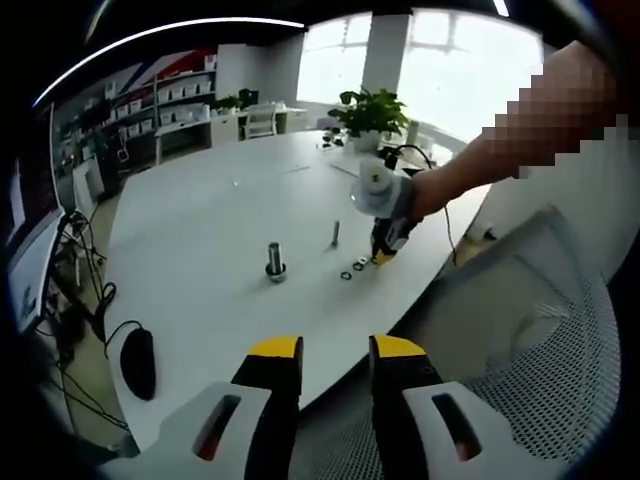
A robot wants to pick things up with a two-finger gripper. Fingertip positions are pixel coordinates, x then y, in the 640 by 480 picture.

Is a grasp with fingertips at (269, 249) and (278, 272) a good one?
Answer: Yes

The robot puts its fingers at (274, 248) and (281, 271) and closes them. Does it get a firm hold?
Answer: Yes

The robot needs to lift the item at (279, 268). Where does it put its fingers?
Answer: [[258, 261], [291, 262]]

